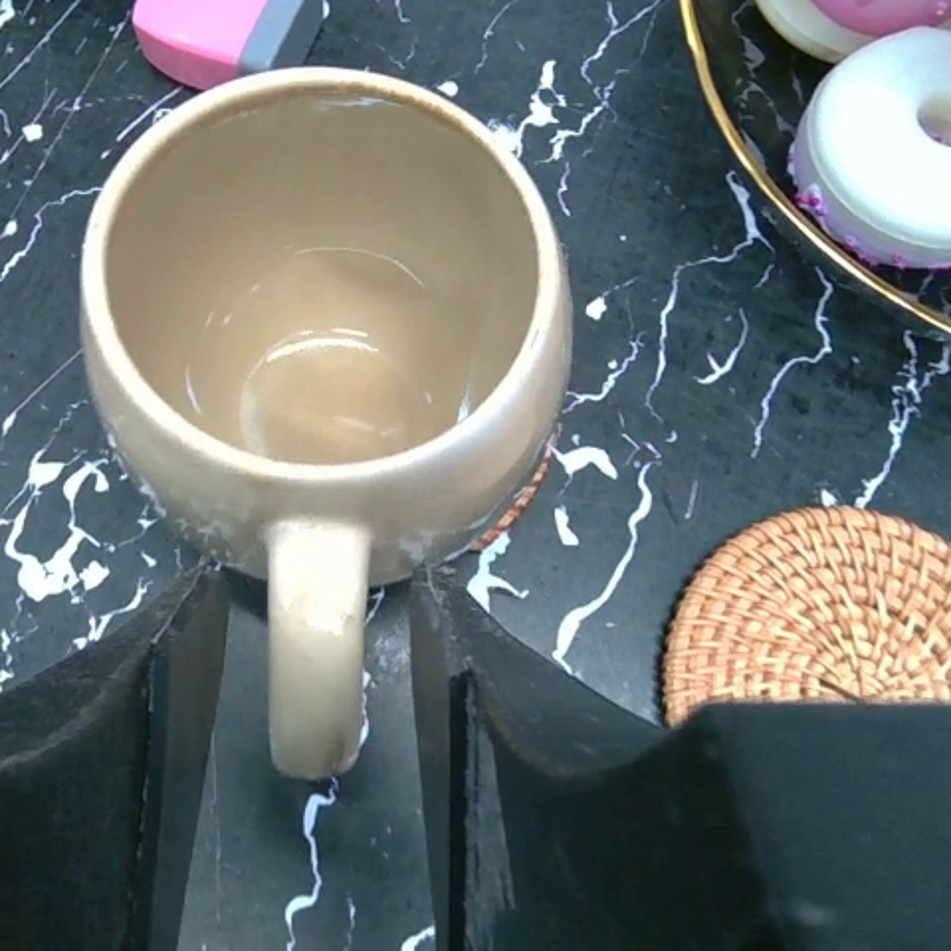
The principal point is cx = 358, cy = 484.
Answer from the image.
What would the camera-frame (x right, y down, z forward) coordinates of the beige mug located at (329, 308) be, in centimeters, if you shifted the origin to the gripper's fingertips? [0.1, -6.0, 5.8]
